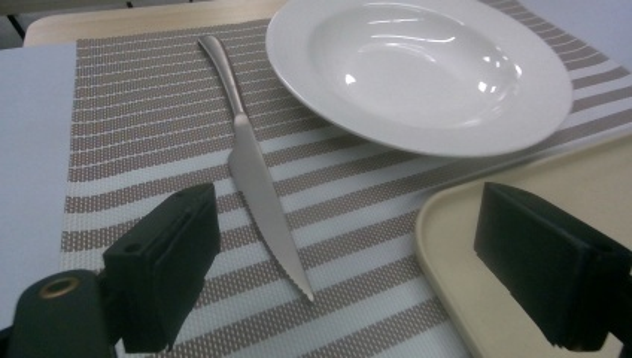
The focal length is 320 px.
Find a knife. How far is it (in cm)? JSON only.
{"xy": [246, 164], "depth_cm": 19.2}
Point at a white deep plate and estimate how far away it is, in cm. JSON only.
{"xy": [428, 73], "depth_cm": 25.9}
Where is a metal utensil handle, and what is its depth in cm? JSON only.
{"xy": [209, 41], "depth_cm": 26.0}
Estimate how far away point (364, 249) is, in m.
0.168
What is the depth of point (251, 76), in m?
0.247
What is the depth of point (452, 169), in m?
0.206
